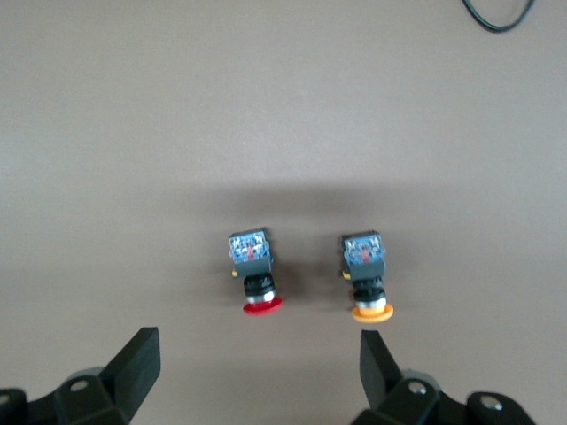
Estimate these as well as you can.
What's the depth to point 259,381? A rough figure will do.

36 cm.

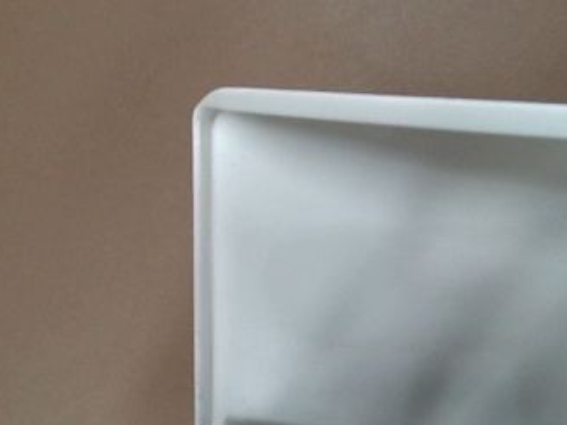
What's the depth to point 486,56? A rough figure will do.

29 cm.

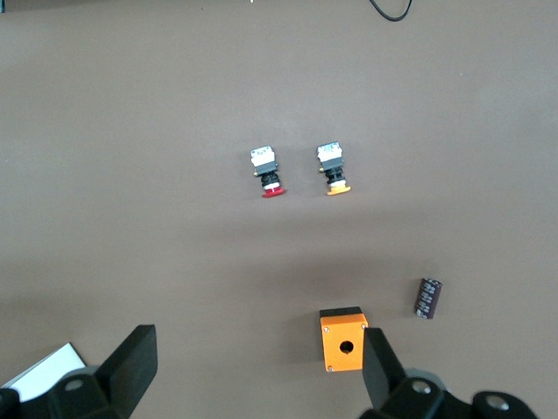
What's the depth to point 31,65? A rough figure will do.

58 cm.

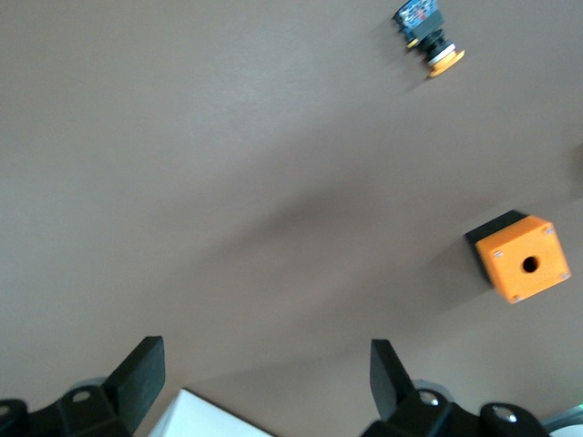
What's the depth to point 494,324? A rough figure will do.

50 cm.

